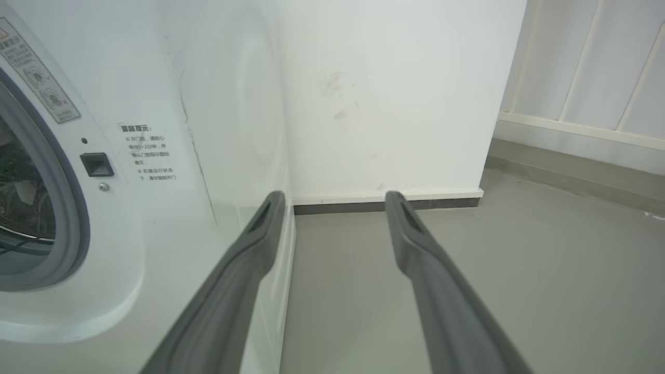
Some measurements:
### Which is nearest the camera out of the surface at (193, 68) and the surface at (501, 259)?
the surface at (193, 68)

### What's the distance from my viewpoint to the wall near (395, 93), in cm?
79.9 cm

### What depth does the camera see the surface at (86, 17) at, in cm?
15.3 cm

